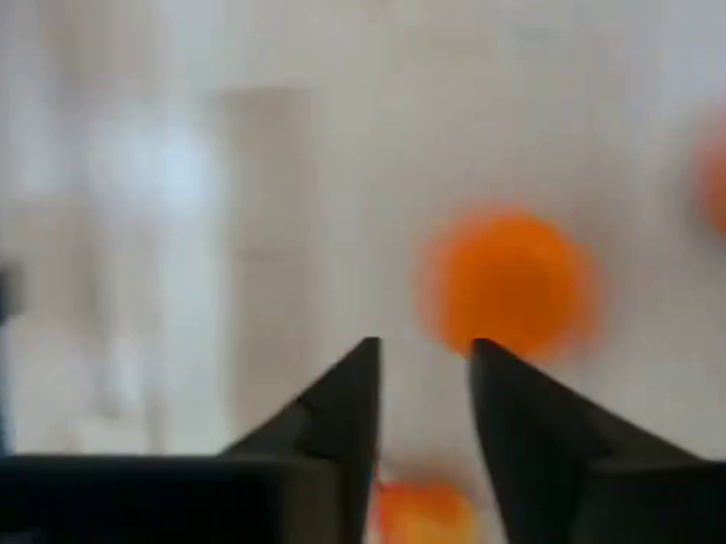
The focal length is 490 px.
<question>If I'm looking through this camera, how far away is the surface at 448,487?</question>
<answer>6.2 inches</answer>
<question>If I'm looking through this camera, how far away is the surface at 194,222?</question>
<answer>7.3 inches</answer>
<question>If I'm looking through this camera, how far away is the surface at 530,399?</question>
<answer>2.9 inches</answer>
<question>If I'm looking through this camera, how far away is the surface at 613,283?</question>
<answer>5.1 inches</answer>
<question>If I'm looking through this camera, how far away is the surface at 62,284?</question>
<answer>8.7 inches</answer>
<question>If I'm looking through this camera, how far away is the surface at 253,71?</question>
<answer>6.6 inches</answer>
